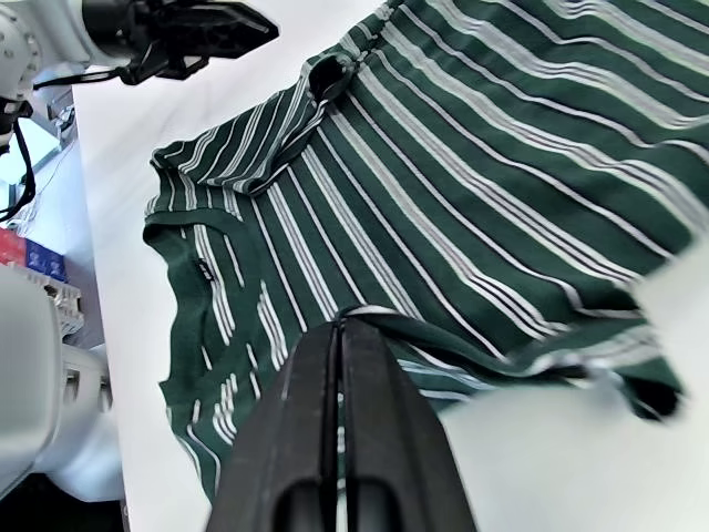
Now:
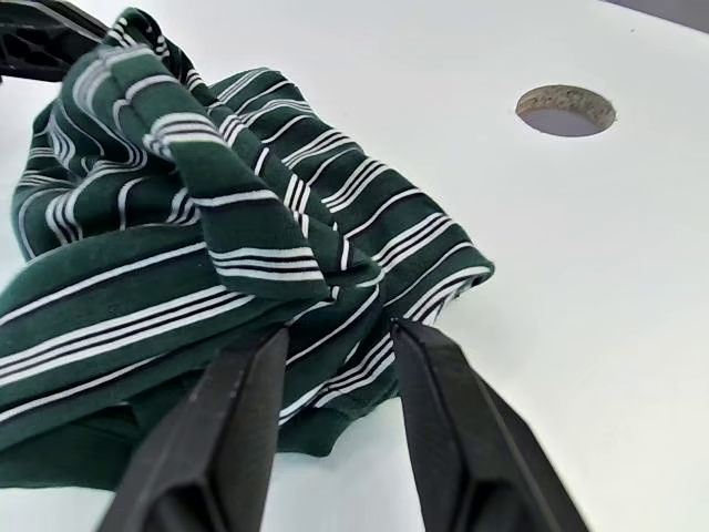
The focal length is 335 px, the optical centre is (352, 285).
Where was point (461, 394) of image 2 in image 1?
on the gripper
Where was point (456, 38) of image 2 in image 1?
out of view
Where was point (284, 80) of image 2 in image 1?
out of view
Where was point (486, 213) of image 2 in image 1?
out of view
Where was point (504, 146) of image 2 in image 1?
out of view
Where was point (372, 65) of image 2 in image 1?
out of view
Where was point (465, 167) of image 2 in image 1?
out of view
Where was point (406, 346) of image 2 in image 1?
on the gripper
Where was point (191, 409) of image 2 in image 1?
on the gripper
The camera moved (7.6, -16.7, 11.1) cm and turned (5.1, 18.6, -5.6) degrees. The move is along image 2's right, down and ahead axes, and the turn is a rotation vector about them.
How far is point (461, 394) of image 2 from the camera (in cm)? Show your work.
In image 1: it moves with the camera, so can't triangulate
Estimated depth ~ 6.5 cm
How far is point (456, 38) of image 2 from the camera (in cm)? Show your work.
In image 1: out of view, so can't triangulate
Estimated depth ~ 26.6 cm
